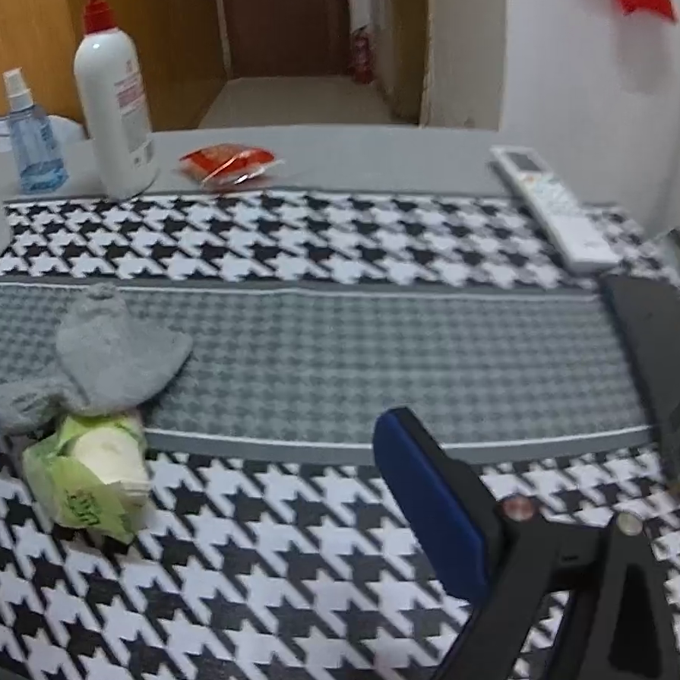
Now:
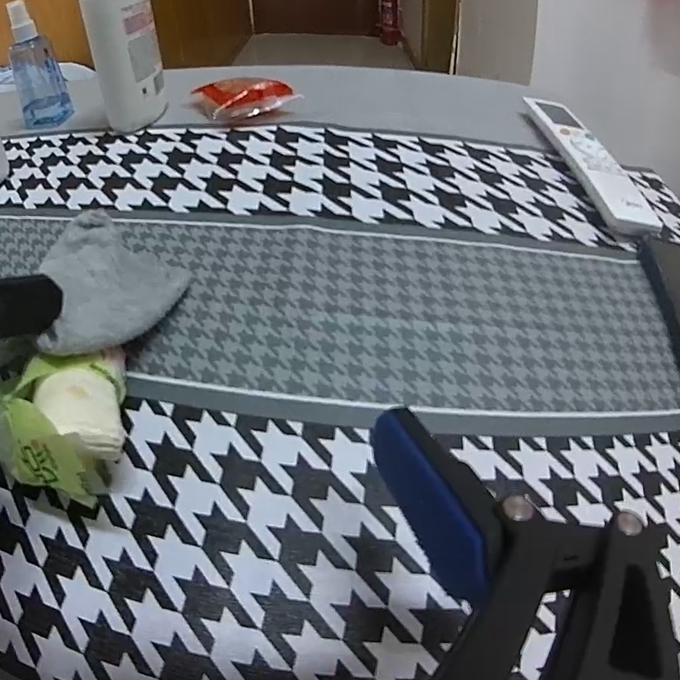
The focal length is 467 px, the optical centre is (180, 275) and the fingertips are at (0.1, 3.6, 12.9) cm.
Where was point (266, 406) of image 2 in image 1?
[267, 451]
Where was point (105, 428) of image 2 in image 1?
[135, 476]
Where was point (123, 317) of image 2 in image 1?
[139, 380]
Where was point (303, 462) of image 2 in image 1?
[301, 496]
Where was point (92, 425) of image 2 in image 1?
[124, 474]
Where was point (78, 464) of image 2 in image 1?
[120, 508]
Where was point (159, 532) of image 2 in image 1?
[183, 561]
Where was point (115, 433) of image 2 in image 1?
[143, 480]
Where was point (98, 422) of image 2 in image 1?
[128, 472]
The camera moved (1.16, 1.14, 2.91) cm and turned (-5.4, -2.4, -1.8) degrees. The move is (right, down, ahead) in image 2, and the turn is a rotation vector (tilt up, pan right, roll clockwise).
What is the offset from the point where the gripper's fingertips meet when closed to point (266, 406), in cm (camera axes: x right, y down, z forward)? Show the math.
Same point in image 1: (267, 451)
Lens distortion: too large to triangulate
Depth ≈ 16.6 cm
Right of the camera ≈ 3.2 cm
Down from the camera ≈ 4.8 cm
Offset = (right, down, depth) - fingertips = (3.2, 4.8, 16.6) - (0.1, 3.6, 12.9) = (3.1, 1.2, 3.7) cm
Between the fingers? no
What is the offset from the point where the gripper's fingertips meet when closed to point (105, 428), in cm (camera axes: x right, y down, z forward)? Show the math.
Same point in image 1: (135, 476)
Lens distortion: noticeable, but triangulation still works here
Without the rotation = (135, 476) rotated by (5.4, 2.4, 1.8) degrees = (151, 424)
Disparity in x = 151 - 105 = 46 px
Pixels from centre = 151 - 180 = -29 px
Depth = (focal length · move right - pixels from centre · move ahead) / disparity = (467 · 1.16 - (-29) · 2.91) / 46 = (541.72 - (-84.39)) / 46 = 626.11 / 46 = 13.6 cm
Right of the camera ≈ -2.3 cm
Down from the camera ≈ 4.7 cm
Offset = (right, down, depth) - fingertips = (-2.3, 4.7, 13.6) - (0.1, 3.6, 12.9) = (-2.4, 1.1, 0.7) cm
Between the fingers? maybe
